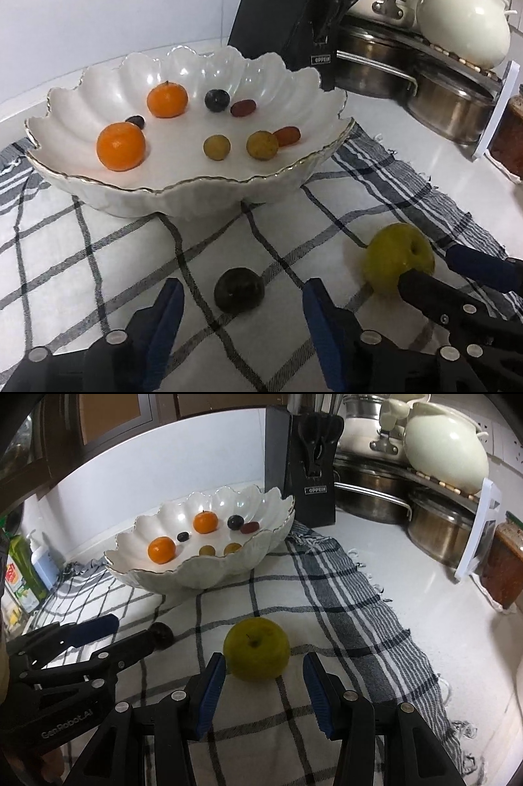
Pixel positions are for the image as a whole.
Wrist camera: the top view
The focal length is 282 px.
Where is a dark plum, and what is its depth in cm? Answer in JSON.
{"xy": [238, 290], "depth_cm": 14.8}
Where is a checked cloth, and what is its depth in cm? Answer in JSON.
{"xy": [18, 267], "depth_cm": 16.1}
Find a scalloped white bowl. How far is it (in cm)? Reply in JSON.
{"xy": [201, 194], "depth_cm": 13.9}
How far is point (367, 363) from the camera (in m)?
0.066
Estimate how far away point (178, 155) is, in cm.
25.2
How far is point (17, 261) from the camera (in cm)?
16.4
